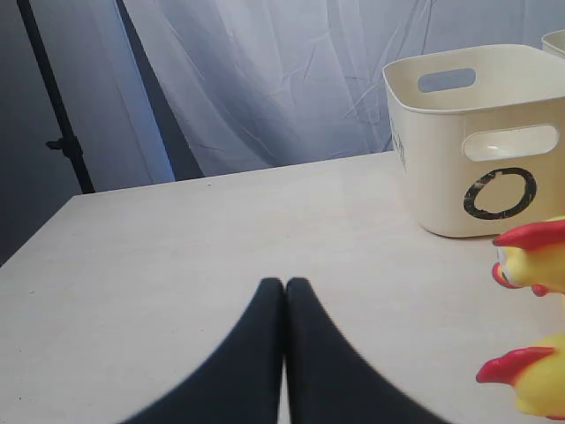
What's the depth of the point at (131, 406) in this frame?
344 millimetres
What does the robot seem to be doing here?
It may be getting ready to pick up the red and yellow objects and put them in the bin, though nothing is being held yet.
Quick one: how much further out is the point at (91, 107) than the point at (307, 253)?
547 millimetres
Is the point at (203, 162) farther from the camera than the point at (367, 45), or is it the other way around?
the point at (203, 162)
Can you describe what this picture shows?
A white tabletop holds a cream-colored bin with a black ring on its side and some red and yellow objects at the right edge, with a pale sheet hanging behind and dark gripper fingers in the foreground.
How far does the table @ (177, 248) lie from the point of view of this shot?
539 millimetres
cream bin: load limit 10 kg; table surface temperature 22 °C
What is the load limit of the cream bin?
10 kg
